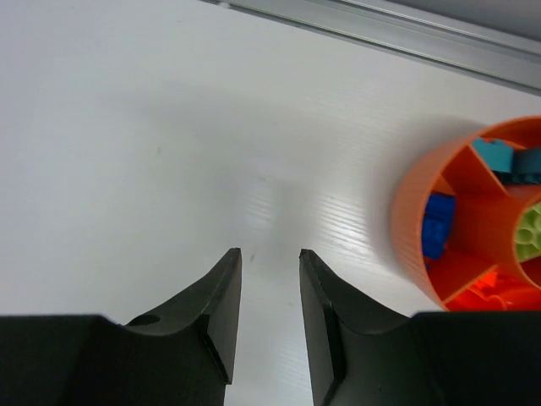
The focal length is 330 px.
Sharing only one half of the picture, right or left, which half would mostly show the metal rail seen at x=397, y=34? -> right
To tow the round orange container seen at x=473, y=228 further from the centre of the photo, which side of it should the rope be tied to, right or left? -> right
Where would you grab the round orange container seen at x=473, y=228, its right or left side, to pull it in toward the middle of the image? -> left
